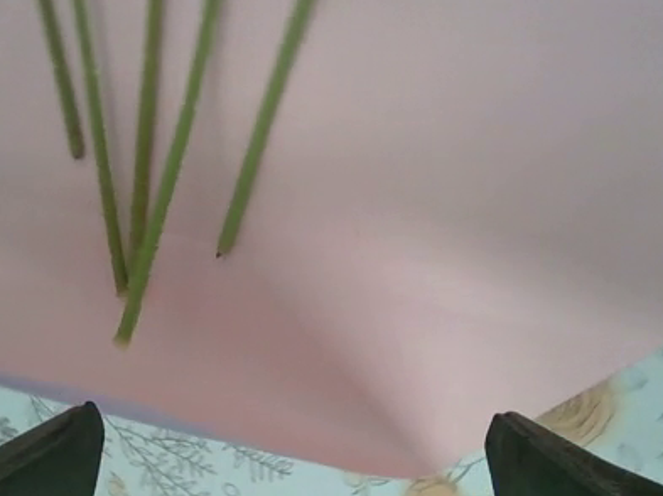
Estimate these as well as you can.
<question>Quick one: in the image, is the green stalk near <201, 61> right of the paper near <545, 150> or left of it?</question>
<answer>left</answer>
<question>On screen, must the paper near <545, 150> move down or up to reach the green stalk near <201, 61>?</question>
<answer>up</answer>
